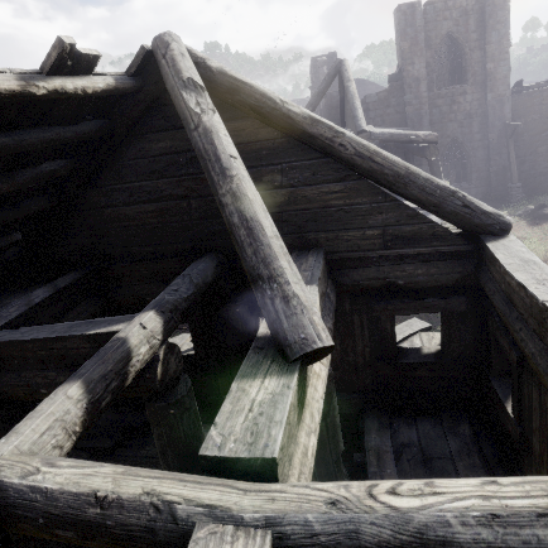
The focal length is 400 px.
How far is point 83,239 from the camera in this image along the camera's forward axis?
22.7ft

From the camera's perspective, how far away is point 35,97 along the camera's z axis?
3.85 meters

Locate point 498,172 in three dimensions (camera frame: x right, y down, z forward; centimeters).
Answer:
(1385, -637, 2528)

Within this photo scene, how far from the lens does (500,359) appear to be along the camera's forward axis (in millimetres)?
6017

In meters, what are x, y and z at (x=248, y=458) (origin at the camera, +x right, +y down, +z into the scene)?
(-0.16, 1.08, 2.45)

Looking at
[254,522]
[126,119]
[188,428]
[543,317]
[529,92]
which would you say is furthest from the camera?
[529,92]

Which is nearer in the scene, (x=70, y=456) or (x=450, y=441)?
(x=450, y=441)

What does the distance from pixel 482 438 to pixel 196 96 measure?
6.36 metres

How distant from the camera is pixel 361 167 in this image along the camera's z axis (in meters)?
5.51

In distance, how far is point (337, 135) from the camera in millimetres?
5402

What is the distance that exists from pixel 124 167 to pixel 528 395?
6326 mm

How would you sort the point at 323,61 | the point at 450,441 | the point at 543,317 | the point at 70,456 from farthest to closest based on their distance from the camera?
the point at 323,61 > the point at 70,456 > the point at 450,441 > the point at 543,317

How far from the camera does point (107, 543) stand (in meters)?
2.24

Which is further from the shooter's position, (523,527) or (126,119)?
(126,119)

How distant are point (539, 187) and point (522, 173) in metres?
1.44

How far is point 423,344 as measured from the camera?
914 cm

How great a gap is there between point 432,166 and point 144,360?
47.0 ft

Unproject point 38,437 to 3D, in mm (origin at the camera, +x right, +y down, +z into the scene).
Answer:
(-1646, 1132, 2833)

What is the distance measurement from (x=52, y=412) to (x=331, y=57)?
118 ft

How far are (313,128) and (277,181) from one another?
3.06ft

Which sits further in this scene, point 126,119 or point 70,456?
point 70,456

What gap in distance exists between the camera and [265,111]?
544 cm

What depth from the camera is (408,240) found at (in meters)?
5.85
